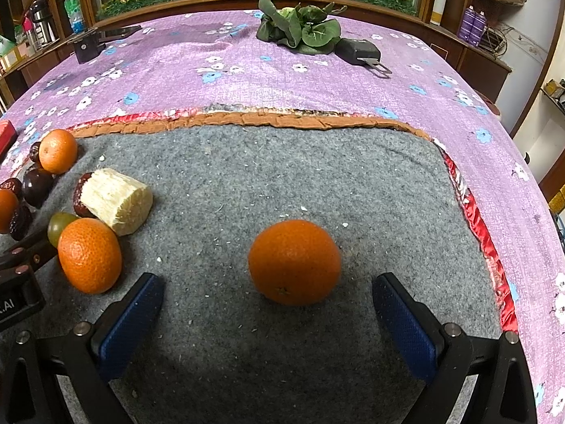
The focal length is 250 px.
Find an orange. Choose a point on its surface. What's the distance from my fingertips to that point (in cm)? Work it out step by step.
Where the fingertips would meet: pixel (268, 274), depth ~ 12.9 cm
Orange: pixel (293, 259), depth ~ 8.4 cm
Forward = object depth - fingertip depth = 8.4 - 12.9 = -4.5 cm
Right of the fingertips ~ 0.8 cm
Down from the fingertips ~ -1.8 cm
Total distance = sqrt(forward**2 + right**2 + down**2) = sqrt((-4.5)**2 + 0.8**2 + (-1.8)**2) = 4.9 cm
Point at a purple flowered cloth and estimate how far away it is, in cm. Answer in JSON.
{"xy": [203, 60], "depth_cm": 26.6}
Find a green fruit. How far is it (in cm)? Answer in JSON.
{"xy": [60, 220], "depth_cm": 10.6}
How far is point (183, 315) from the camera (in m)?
0.100
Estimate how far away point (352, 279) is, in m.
0.110
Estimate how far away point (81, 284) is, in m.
0.087
